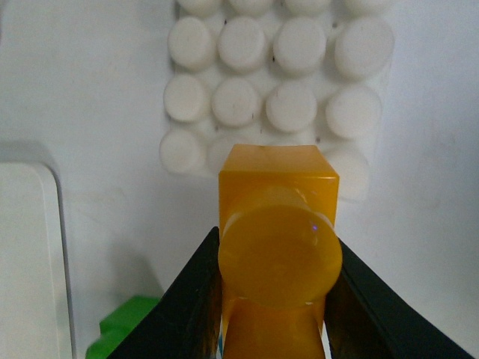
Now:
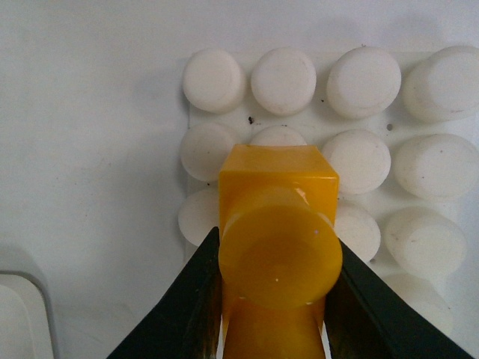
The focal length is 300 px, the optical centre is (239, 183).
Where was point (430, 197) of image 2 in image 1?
[355, 70]
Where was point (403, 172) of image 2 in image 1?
[337, 53]
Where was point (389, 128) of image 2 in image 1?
[333, 26]
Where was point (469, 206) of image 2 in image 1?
[401, 97]
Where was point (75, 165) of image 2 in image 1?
[89, 75]
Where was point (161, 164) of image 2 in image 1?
[156, 71]
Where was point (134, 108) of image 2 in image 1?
[137, 25]
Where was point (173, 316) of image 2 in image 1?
on the gripper
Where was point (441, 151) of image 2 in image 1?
[362, 30]
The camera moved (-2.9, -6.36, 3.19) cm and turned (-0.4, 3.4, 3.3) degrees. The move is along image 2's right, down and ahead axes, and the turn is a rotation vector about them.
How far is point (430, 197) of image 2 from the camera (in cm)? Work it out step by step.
In image 1: (355, 70)
Lens distortion: small
Without the rotation = (355, 70) rotated by (0.4, -3.4, -3.3) degrees = (329, 64)
Disparity in y = 64 - 197 = -133 px
Pixels from centre = 64 - 183 = -119 px
Depth = (focal length * move down - pixels from centre * move ahead) / disparity = (300 * (-6.36) - (-119) * 3.19) / (-133) = (-1908 - (-379.61)) / (-133) = -1528.39 / (-133) = 11.5 cm
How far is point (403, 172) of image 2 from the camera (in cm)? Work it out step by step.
In image 1: (337, 53)
Lens distortion: small
Without the rotation = (337, 53) rotated by (0.4, -3.4, -3.3) degrees = (310, 48)
Disparity in y = 48 - 172 = -124 px
Pixels from centre = 48 - 183 = -135 px
Depth = (focal length * move down - pixels from centre * move ahead) / disparity = (300 * (-6.36) - (-135) * 3.19) / (-124) = (-1908 - (-430.65)) / (-124) = -1477.35 / (-124) = 11.9 cm
